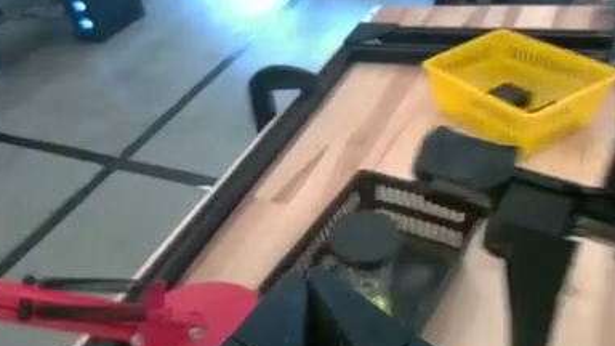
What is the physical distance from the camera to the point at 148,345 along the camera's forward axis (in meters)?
0.320

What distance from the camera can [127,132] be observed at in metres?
2.486

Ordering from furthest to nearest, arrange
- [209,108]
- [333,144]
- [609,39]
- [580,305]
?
[209,108]
[609,39]
[333,144]
[580,305]

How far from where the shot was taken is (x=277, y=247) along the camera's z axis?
47.1 centimetres

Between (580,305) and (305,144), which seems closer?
(580,305)

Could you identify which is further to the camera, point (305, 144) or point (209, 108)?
point (209, 108)

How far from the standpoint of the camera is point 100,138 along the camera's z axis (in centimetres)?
248.3

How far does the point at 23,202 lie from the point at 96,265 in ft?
2.133

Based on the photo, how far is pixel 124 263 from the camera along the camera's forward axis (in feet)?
5.750

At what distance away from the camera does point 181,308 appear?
395 mm

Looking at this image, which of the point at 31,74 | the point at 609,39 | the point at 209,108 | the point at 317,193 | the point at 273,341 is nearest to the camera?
the point at 273,341

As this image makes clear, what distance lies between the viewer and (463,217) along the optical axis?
41.4cm

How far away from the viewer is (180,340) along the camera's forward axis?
329mm

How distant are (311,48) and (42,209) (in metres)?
1.601

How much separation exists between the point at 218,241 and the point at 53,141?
2375mm

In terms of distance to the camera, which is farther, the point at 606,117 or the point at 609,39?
the point at 609,39

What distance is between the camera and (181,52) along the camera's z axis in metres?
3.143

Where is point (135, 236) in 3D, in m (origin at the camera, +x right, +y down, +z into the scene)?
(-0.636, 0.233, 1.855)

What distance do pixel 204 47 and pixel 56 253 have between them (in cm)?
170.6

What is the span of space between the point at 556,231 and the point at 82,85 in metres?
3.212

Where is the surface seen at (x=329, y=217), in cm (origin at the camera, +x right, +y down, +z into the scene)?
(1.6, 3.6, 42.3)

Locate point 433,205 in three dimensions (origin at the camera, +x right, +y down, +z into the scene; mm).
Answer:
(100, 27, 426)

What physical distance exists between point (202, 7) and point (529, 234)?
383.3 cm
